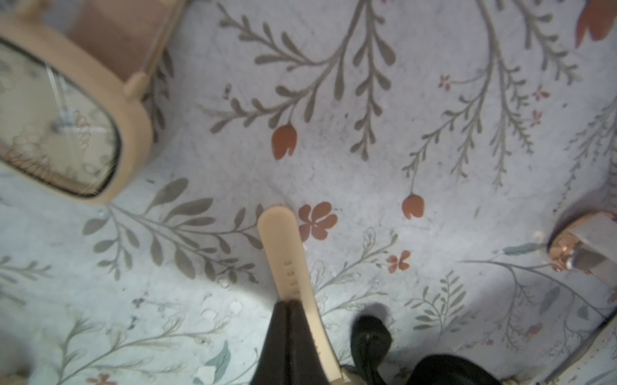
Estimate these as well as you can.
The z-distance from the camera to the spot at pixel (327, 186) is 7 centimetres.
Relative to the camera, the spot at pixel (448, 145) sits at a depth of 7 centimetres.
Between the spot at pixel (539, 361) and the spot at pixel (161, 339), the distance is 25 centimetres.
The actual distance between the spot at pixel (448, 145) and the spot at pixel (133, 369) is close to 16 centimetres.
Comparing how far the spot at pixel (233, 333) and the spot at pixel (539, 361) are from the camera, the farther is the spot at pixel (539, 361).
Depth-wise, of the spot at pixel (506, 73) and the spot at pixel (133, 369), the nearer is the spot at pixel (506, 73).
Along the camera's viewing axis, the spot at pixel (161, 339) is 9 centimetres out.
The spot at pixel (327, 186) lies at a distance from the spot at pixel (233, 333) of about 8 centimetres.
